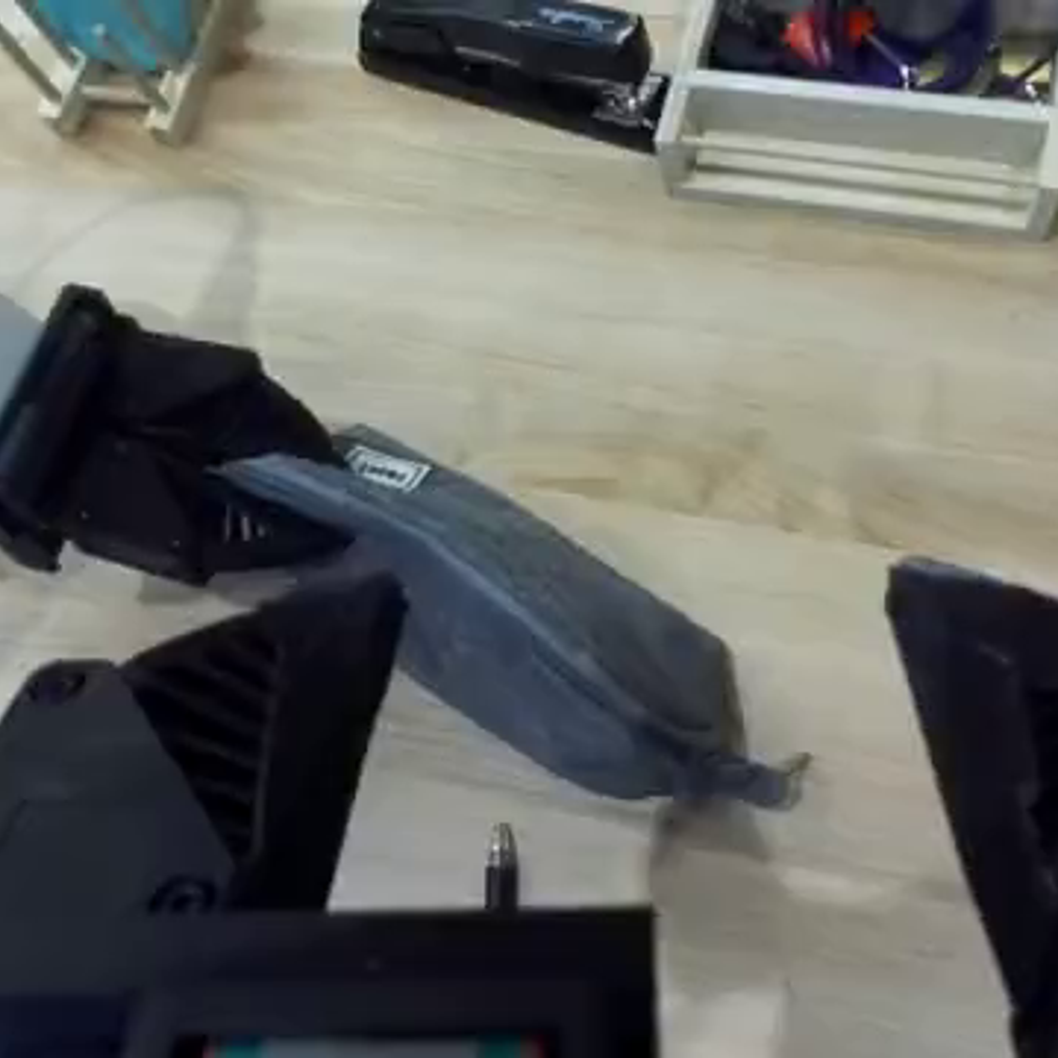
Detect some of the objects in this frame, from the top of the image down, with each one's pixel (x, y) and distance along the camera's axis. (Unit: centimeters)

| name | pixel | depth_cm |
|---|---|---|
| black stapler | [574, 66] | 51.9 |
| black pen | [504, 862] | 43.5 |

